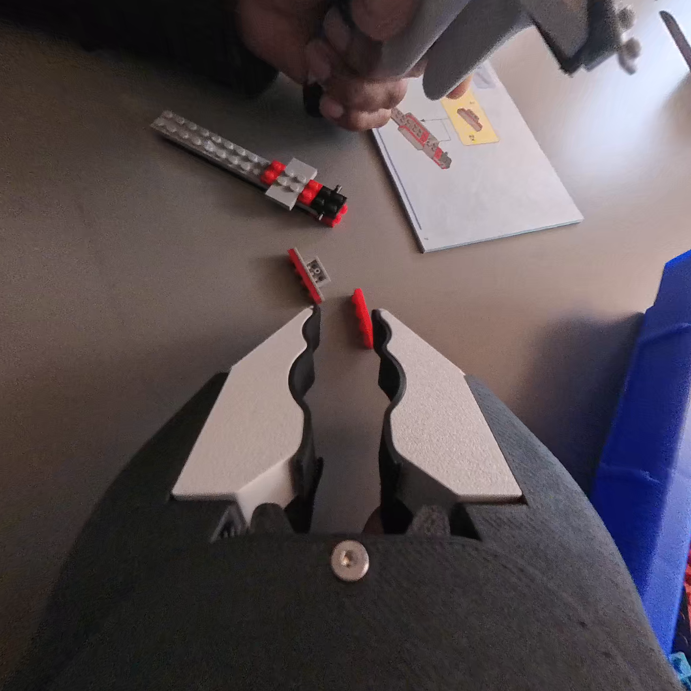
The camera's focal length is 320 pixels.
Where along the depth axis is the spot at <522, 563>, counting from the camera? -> 5.1 centimeters
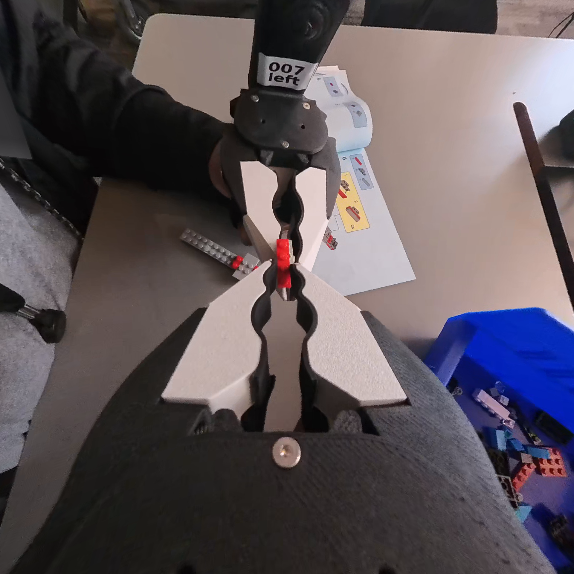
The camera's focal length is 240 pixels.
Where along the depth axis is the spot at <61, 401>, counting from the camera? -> 23.9 centimeters
